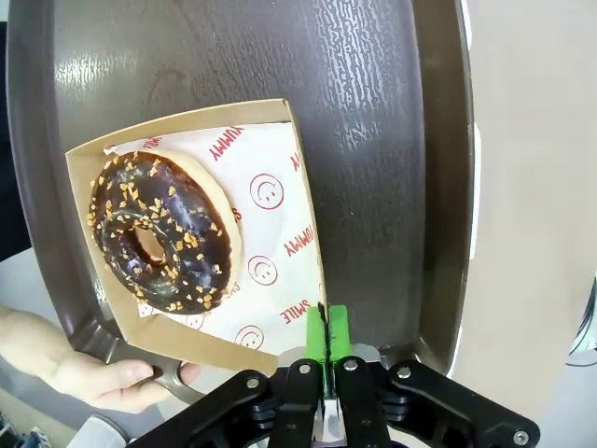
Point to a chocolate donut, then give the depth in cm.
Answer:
(160, 232), 15.2 cm

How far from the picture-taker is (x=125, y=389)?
9.03 inches

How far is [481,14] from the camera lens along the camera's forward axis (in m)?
0.300

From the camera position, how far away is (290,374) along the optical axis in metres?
0.103

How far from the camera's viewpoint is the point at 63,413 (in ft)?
7.932

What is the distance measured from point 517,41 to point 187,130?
394mm

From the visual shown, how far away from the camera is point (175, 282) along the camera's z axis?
0.544 ft

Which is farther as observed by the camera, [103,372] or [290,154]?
[103,372]

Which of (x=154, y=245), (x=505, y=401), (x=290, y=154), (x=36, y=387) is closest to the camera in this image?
(x=290, y=154)

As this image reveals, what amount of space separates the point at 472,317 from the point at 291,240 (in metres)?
0.384

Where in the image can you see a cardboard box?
(270, 271)

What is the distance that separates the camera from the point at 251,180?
0.506 feet

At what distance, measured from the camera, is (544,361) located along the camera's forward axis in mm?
430

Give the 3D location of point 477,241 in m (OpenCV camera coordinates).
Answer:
(0.228, 0.016, 0.390)

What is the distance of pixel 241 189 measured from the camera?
0.513ft

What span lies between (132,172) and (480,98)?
369mm

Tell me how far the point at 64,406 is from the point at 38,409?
0.791 m

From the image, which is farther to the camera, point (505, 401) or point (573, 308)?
point (505, 401)

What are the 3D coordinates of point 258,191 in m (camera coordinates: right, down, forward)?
(-0.018, -0.017, 0.155)

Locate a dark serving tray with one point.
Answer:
(373, 111)
